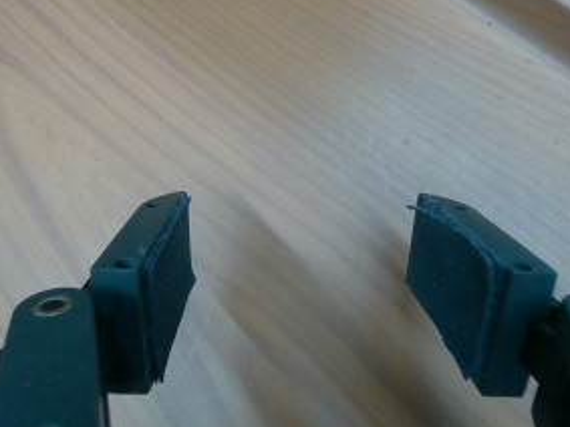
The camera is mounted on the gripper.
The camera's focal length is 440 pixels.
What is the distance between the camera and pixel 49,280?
Around 128 millimetres
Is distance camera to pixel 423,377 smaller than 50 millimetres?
No
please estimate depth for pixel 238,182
Around 127 millimetres
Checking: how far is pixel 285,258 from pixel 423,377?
Around 47 millimetres
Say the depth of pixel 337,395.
Around 115 millimetres
